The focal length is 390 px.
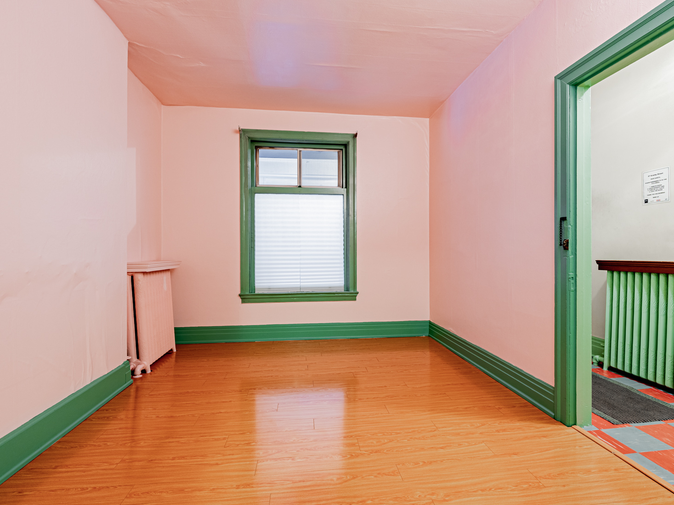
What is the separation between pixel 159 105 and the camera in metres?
4.03

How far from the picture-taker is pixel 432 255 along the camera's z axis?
4300mm

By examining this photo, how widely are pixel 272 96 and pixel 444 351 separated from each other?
117 inches

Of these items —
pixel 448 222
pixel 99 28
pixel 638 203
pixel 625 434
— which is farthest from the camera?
pixel 448 222

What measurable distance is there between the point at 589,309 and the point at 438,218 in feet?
7.09

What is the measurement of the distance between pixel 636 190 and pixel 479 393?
2.04 metres

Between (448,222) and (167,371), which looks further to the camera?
(448,222)

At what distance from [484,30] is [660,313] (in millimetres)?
2278

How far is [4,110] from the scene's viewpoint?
5.61 feet

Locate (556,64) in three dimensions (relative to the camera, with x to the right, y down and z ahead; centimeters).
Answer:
(124, -106, 212)

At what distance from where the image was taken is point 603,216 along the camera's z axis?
3.22m

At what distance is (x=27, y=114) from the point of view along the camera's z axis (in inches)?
72.7

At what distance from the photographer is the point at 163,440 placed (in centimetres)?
201

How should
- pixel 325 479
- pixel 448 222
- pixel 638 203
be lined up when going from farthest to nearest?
pixel 448 222
pixel 638 203
pixel 325 479

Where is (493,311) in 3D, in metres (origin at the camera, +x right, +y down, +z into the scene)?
(1.18, 0.45, 2.86)

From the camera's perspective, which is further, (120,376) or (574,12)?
(120,376)

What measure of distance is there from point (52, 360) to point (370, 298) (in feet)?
9.68

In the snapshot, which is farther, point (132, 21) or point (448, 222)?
point (448, 222)

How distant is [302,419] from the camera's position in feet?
7.24

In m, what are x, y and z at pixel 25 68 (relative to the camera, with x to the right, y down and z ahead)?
(-1.40, -0.83, 1.84)

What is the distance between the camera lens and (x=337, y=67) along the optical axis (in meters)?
3.17

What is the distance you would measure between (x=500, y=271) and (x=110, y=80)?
2.93 m

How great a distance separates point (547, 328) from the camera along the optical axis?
2207 mm
